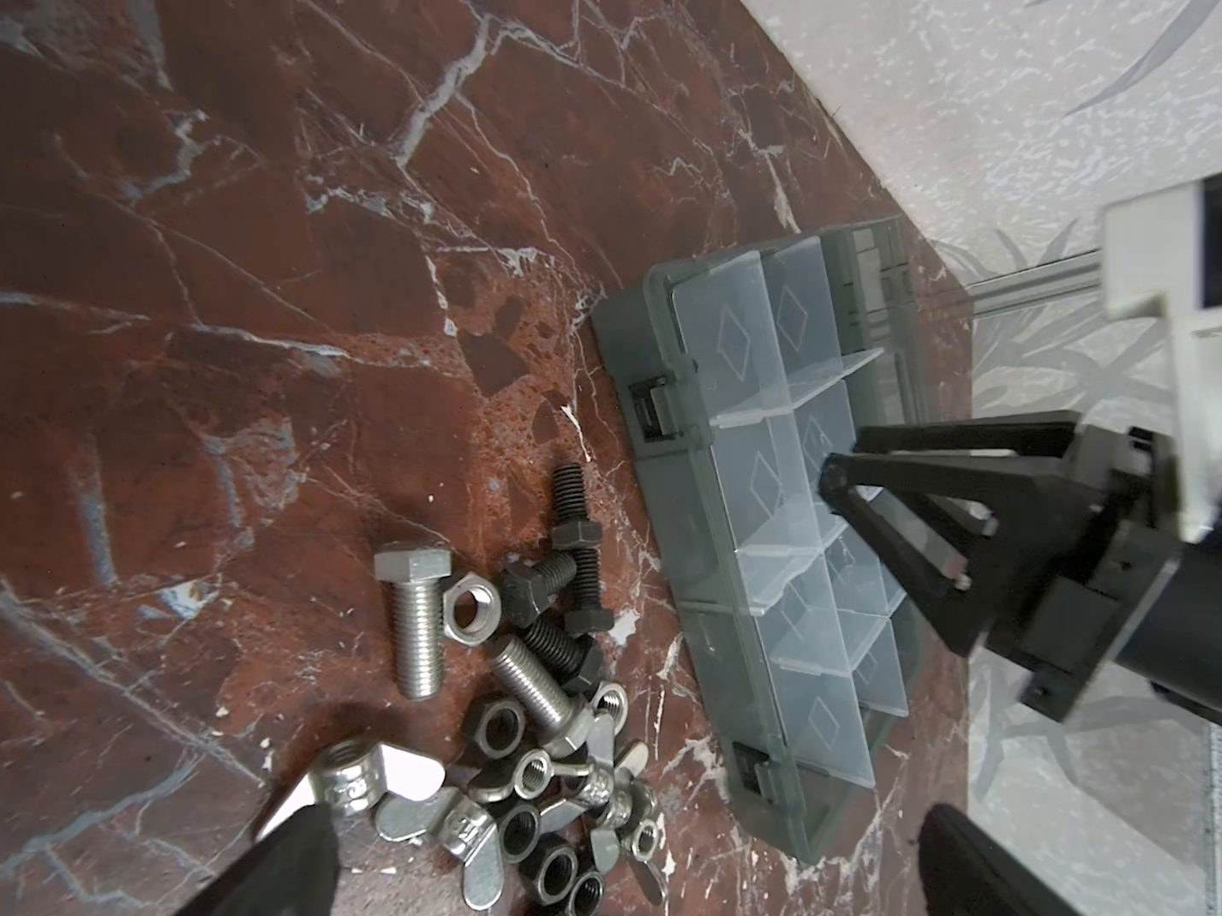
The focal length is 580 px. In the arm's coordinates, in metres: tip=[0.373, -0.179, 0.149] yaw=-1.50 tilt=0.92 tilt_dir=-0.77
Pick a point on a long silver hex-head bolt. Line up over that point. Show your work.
Long silver hex-head bolt: at (416, 569)
Going straight down, the gripper lands at: (337, 705)
Gap right in the image: about 0.014 m
Gap up in the image: about 0.041 m
Image right, in the arm's axes = (cos(yaw), sin(yaw)) = (cos(-1.50), sin(-1.50)) = (0.071, -0.997)
Image up, in the arm's axes = (-sin(yaw), cos(yaw)) = (0.997, 0.071)
Move = gap right * image right + gap up * image up = 0.014 * (0.071, -0.997) + 0.041 * (0.997, 0.071) = (0.042, -0.011) m
Goal = tip + move = (0.373, -0.179) + (0.042, -0.011) = (0.415, -0.190) m
Distance to move = sqrt(0.042^2 + (-0.011)^2) = 0.043 m
Lined up before the move (within 0.02 m)? 0.043 >= 0.02, so no
